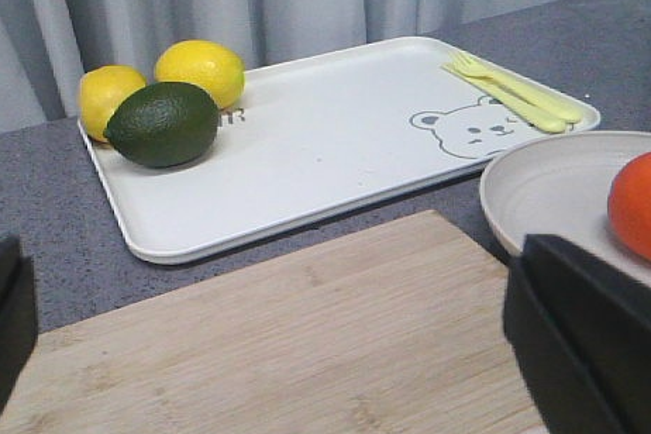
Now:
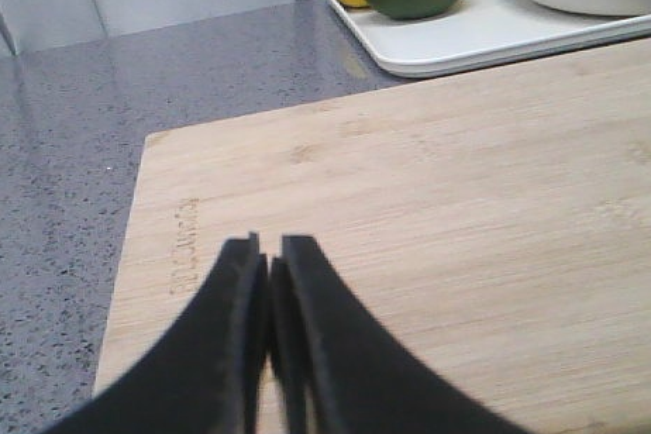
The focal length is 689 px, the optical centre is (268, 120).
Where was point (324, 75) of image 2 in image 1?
[73, 256]
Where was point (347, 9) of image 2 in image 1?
[101, 146]
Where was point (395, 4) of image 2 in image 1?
[147, 157]
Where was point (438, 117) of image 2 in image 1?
[183, 357]
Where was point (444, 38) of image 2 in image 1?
[196, 202]
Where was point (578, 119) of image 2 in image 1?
[310, 358]
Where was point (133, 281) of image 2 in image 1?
out of view
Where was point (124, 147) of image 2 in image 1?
out of view
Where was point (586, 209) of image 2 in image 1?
out of view
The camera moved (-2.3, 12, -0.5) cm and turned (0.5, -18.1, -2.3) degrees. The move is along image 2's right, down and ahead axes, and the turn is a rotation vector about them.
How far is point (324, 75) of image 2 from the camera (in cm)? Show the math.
Same point in image 1: (73, 256)
Lens distortion: small
Corrected for the turn = (73, 256) rotated by (-0.5, 18.1, 2.3) degrees = (290, 254)
Parallax in y = 254 - 75 = 179 px
Pixels from centre = 254 - 120 = 134 px
Depth = (focal length * move down - pixels from centre * move ahead) / parallax = (689 * 12 - 134 * (-0.5)) / 179 = (8268 - (-67)) / 179 = 8335 / 179 = 46.6 cm
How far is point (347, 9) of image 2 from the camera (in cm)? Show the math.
Same point in image 1: (101, 146)
Lens distortion: small
Corrected for the turn = (101, 146) rotated by (-0.5, 18.1, 2.3) degrees = (321, 149)
Parallax in y = 149 - 9 = 140 px
Pixels from centre = 149 - 120 = 29 px
Depth = (focal length * move down - pixels from centre * move ahead) / parallax = (689 * 12 - 29 * (-0.5)) / 140 = (8268 - (-14.5)) / 140 = 8282.5 / 140 = 59.2 cm
